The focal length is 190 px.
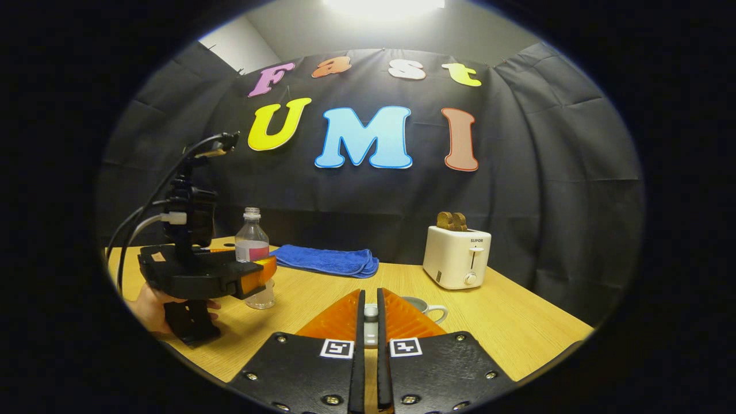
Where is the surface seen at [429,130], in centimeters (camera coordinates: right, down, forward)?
(23.0, -35.2, 60.6)

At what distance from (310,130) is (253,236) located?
1.900 feet

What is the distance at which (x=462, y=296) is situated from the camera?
0.343 m

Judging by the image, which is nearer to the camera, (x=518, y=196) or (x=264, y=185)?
(x=518, y=196)

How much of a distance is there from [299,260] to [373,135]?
543mm

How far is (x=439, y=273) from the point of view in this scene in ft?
1.335

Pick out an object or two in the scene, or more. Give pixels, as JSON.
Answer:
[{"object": "small white teapot lid", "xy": [371, 312]}]

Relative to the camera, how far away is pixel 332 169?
2.053ft

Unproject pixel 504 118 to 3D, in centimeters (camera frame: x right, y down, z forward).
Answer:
(62.0, -48.5, 55.3)

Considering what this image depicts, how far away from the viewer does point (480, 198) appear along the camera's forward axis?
1.929ft

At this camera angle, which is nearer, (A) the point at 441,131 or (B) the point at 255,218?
(B) the point at 255,218

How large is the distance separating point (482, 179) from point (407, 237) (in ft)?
1.269

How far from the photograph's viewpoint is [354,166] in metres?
0.620

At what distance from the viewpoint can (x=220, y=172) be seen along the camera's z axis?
0.640 meters

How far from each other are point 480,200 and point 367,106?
612 millimetres

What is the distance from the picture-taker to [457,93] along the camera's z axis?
60.3 cm

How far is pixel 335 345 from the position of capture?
0.063 m

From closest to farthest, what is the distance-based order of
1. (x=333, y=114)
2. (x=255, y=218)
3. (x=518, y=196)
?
(x=255, y=218), (x=518, y=196), (x=333, y=114)
